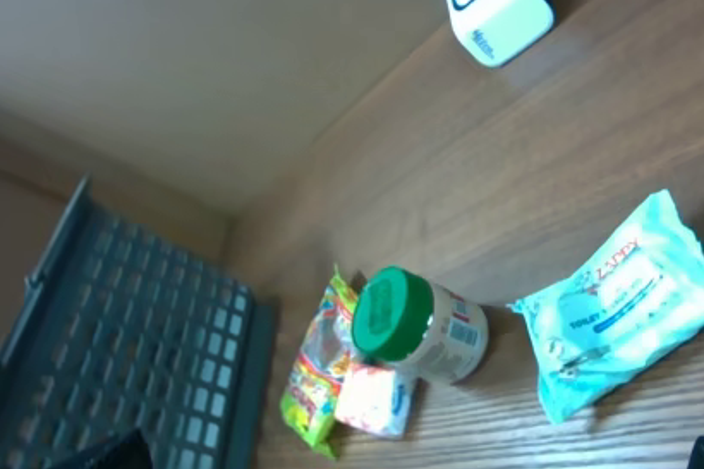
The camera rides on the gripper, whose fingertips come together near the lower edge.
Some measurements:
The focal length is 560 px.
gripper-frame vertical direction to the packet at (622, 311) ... Down.
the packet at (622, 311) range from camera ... 30.8 centimeters.
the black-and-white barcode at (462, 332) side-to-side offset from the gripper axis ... 3.0 centimeters to the right.
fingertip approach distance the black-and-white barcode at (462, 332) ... 25.8 centimeters.
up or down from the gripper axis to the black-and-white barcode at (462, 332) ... Down.
